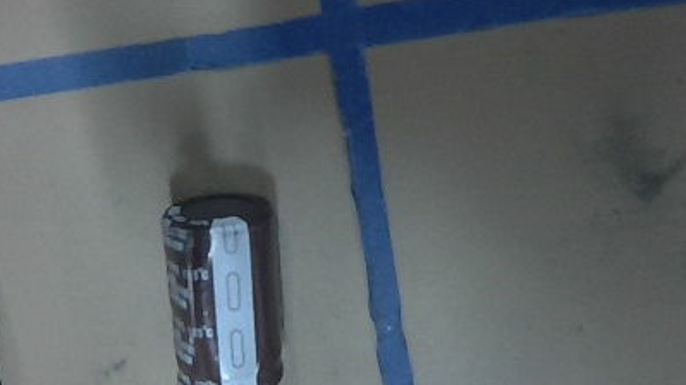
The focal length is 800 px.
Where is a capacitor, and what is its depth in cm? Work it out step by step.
Pixel: (220, 238)
Edge pixels: (171, 305), (279, 294)
Span in pixels = √((279 - 171)² + (305 - 294)²) = 109 px
Physical span ≈ 2.9 cm
Distance from the camera = focal length · physical span / span in pixels = 800 · 2.9 / 109 = 21.3 cm
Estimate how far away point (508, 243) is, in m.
0.233
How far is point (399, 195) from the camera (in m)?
0.230
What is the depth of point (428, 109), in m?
0.223
